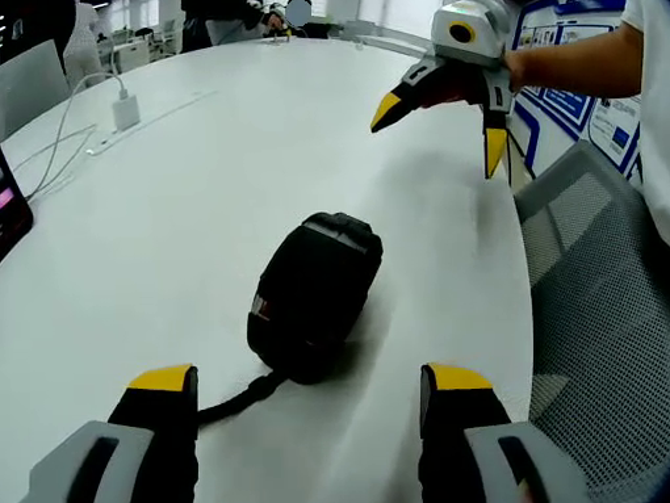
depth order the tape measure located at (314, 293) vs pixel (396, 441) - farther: Pixel (396, 441).
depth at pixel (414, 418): 149 millimeters.
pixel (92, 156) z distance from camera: 275 millimeters.
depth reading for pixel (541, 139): 2164 millimeters.
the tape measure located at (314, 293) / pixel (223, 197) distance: 188 millimeters.
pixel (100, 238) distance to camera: 193 millimeters.
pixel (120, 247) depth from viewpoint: 192 millimeters.
